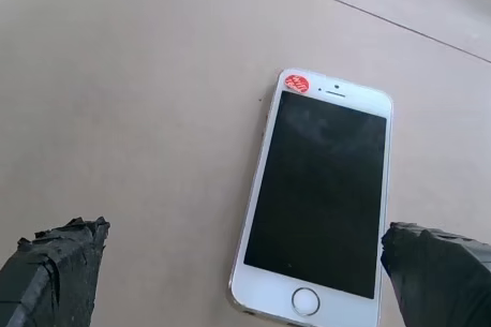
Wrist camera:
(1) With only a small cloth at hand, which would be harder to cover completely, the home button at (304, 300) or the white smartphone?
Solution: the white smartphone
(2) Which of the white smartphone or the home button at (304, 300) would leave more free room in a box after being packed?
Solution: the home button
